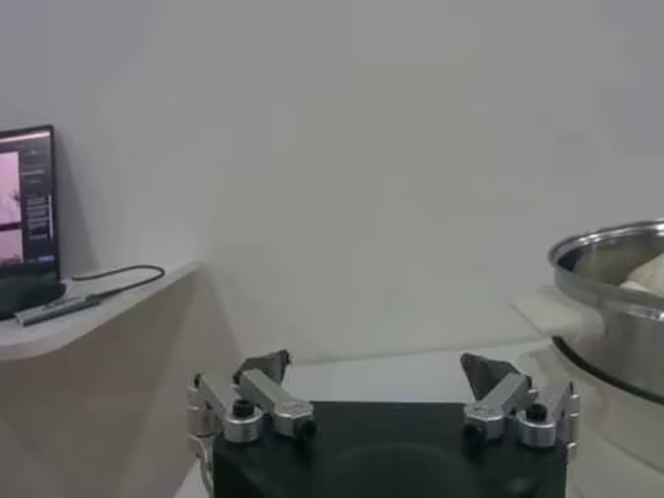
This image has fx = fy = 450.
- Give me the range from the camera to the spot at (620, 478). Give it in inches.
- Estimated at 13 inches.
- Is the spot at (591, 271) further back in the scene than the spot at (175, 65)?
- no
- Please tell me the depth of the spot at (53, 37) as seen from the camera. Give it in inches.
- I'd estimate 29 inches.
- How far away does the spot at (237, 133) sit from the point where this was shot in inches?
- It's 28 inches away.
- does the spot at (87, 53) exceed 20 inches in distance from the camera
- yes
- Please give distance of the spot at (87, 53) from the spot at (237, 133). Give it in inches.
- About 11 inches apart.
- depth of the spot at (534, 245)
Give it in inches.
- I'd estimate 27 inches.
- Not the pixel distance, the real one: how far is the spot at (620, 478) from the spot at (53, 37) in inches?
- Just about 36 inches.
